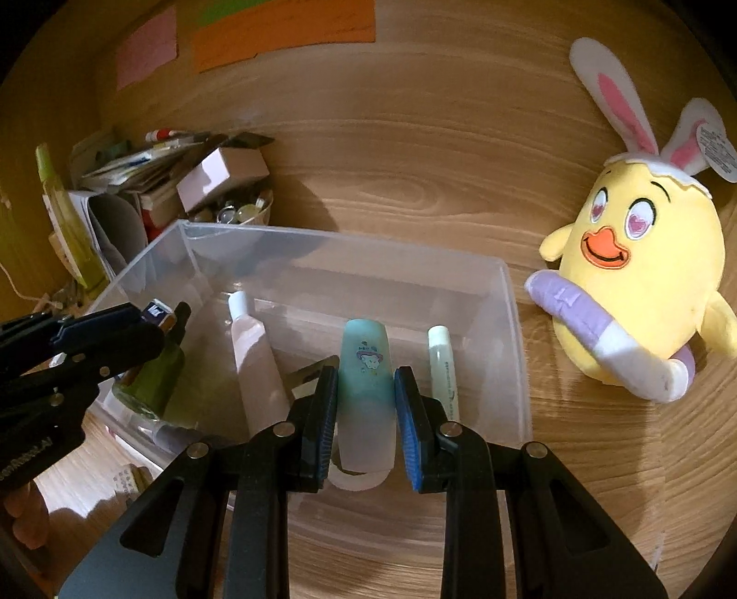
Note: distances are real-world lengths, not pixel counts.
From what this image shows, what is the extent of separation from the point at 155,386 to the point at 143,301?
7.1 centimetres

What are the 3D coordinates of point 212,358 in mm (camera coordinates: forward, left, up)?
(198, 118, -41)

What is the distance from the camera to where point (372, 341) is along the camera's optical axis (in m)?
0.13

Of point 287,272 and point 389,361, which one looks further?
point 287,272

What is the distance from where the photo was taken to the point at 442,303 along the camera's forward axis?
7.59 inches

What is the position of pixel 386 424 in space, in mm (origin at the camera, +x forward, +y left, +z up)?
(112, -9, -50)

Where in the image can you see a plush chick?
[640, 272]

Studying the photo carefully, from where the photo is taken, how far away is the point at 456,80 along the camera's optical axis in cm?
17.3

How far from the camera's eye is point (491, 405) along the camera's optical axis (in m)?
0.13

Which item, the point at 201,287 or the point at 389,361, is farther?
the point at 201,287

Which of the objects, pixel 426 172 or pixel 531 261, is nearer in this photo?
pixel 426 172

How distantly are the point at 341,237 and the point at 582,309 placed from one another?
156 mm

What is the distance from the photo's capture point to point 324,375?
11.2 centimetres

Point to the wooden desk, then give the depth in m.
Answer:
(414,194), 0.260 m

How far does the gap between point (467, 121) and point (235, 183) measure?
0.22 m

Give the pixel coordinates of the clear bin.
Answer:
(511,322)

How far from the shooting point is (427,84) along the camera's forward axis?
18.3 cm

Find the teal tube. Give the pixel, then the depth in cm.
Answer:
(365, 368), 12.1 cm

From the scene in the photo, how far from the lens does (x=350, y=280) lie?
7.79 inches

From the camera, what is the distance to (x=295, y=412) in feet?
0.30

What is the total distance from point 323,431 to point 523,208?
26.3 centimetres
